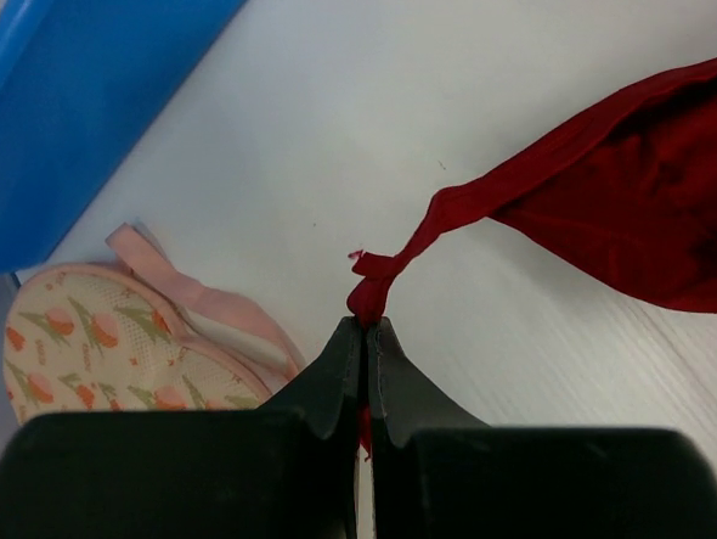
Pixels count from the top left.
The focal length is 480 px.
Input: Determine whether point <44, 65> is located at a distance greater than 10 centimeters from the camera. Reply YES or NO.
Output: YES
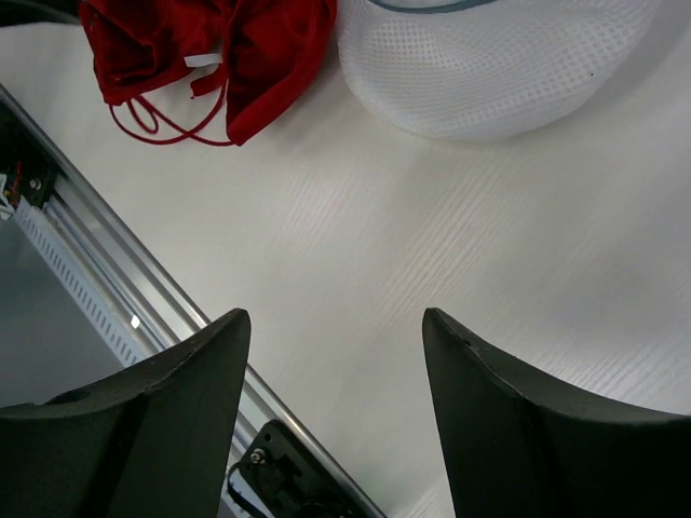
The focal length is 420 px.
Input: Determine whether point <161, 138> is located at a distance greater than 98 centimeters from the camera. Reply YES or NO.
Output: NO
